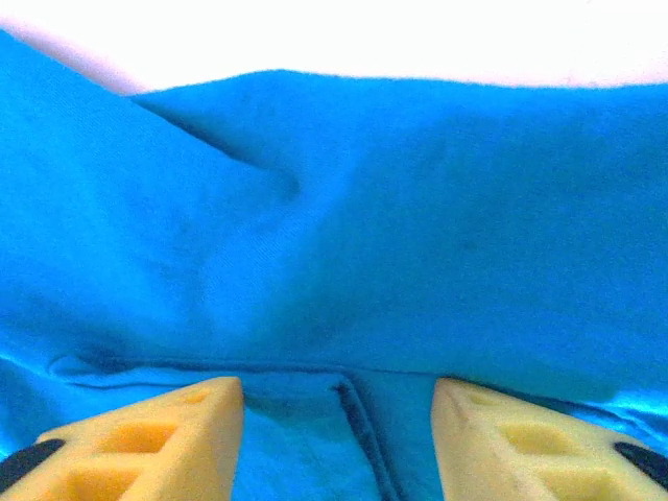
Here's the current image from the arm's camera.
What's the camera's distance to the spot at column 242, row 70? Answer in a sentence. I'd estimate 103 mm.
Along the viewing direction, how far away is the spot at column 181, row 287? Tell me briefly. 105 mm or so.
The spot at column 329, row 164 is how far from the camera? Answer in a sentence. The depth is 88 mm.
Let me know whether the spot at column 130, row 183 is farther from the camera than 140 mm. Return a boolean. False
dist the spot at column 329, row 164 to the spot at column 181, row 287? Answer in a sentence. That's roughly 50 mm.
